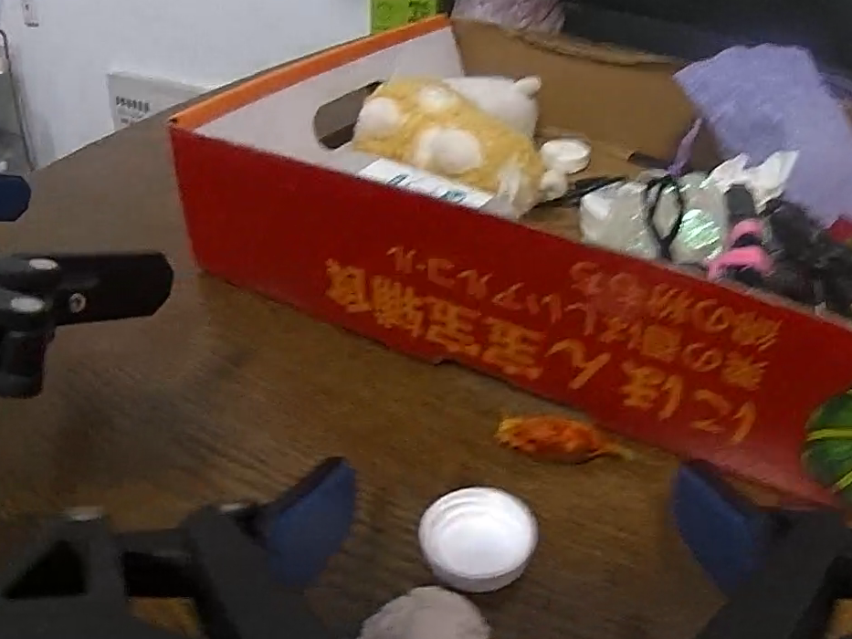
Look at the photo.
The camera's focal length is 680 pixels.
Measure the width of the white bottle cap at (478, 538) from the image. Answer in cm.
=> 3 cm, roughly.
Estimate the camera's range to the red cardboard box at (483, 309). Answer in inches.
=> Approximately 8 in.
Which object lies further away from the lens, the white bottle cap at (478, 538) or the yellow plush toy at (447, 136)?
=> The yellow plush toy is farther.
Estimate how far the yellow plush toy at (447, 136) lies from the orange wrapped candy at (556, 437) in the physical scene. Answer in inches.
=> Straight line: 6 in.
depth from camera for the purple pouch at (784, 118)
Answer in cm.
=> Looks like 29 cm.
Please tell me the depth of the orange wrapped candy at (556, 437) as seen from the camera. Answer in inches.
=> It's roughly 8 in from the lens.
